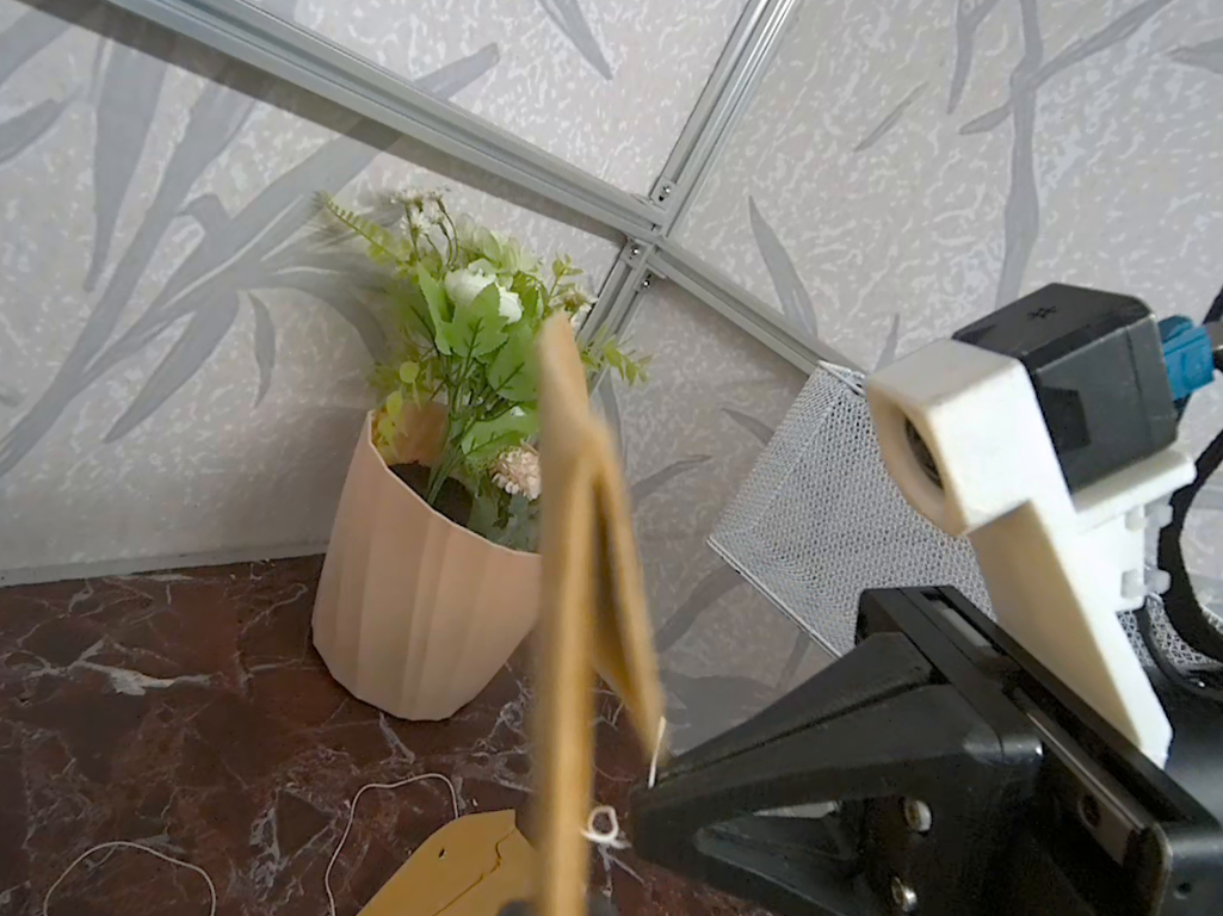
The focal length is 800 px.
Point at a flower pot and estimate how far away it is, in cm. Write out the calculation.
Position in the image: (422, 596)
Endpoints: (332, 532), (498, 670)
Span in pixels = sqrt((498 - 332)^2 + (670 - 532)^2) = 216 px
Real span: about 16.2 cm
Distance = focal length * real span / span in pixels = 800 * 16.2 / 216 = 60.0 cm
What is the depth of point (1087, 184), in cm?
64.6
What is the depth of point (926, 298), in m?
0.72
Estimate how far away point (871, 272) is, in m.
0.75
